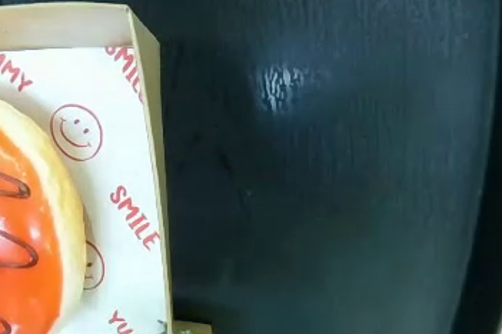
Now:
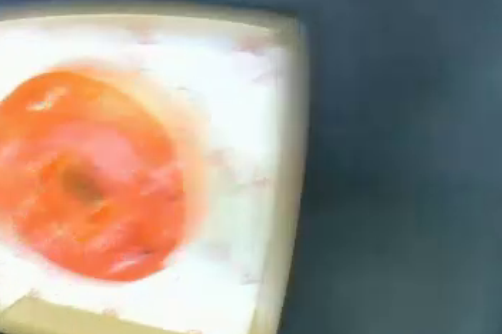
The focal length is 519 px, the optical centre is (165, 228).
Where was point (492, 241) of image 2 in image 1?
[456, 171]
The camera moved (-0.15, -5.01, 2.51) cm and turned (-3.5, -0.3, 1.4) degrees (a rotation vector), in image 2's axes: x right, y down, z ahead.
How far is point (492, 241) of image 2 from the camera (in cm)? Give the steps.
Same point in image 1: (456, 171)
Lens distortion: too large to triangulate
Estimated depth ≈ 19.5 cm
